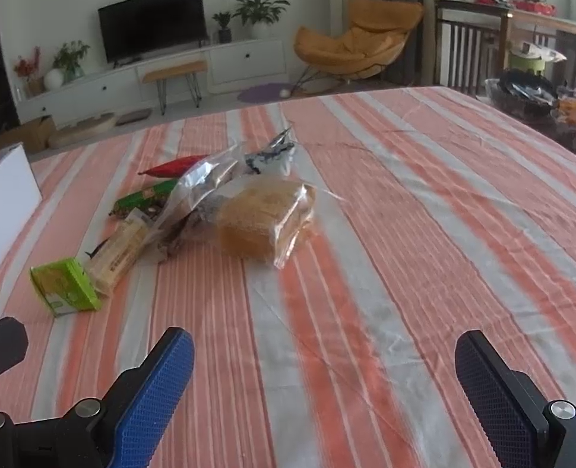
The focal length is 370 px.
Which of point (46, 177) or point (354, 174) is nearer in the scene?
point (354, 174)

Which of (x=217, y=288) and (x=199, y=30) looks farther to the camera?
(x=199, y=30)

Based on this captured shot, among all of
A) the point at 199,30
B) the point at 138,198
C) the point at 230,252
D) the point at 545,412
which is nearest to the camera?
the point at 545,412

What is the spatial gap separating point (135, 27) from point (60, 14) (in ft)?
2.418

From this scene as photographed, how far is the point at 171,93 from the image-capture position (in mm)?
2648

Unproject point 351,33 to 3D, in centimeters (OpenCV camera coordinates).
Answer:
(41.5, -138.4, 223.4)

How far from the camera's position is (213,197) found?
330 mm

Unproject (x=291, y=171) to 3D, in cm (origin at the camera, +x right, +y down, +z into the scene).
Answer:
(0.4, -7.9, 46.2)

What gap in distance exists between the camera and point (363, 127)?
56.2 cm

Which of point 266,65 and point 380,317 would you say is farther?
point 266,65

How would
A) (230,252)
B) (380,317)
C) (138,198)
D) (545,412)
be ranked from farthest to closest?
(138,198) → (230,252) → (380,317) → (545,412)

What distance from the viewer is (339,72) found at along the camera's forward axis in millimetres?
1932

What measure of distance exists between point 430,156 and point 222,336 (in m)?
0.362

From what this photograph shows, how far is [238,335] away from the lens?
0.262 metres

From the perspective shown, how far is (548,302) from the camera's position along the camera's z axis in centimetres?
24.1

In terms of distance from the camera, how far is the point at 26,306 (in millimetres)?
304

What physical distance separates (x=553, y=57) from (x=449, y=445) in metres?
2.142

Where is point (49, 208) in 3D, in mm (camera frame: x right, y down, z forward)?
(-360, -37, 467)

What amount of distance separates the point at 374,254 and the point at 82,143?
2.690 m

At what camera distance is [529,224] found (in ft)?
1.060

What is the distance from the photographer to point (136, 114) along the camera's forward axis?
2623mm

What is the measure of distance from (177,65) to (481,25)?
218.6 centimetres

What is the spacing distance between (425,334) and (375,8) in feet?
8.563
